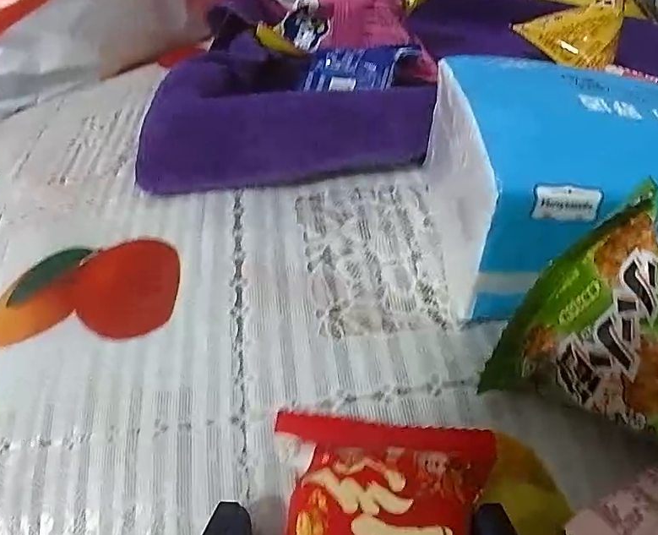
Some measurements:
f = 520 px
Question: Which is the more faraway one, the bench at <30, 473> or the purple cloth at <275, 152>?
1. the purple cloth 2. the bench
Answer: 1. the purple cloth

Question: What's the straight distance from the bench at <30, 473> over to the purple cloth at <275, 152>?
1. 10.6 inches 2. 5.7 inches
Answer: 2. 5.7 inches

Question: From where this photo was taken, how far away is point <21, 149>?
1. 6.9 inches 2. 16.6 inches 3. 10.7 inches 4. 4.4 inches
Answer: 3. 10.7 inches

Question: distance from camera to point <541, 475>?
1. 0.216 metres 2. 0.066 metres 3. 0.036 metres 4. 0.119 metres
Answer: 4. 0.119 metres

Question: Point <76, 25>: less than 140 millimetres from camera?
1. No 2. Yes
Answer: 1. No

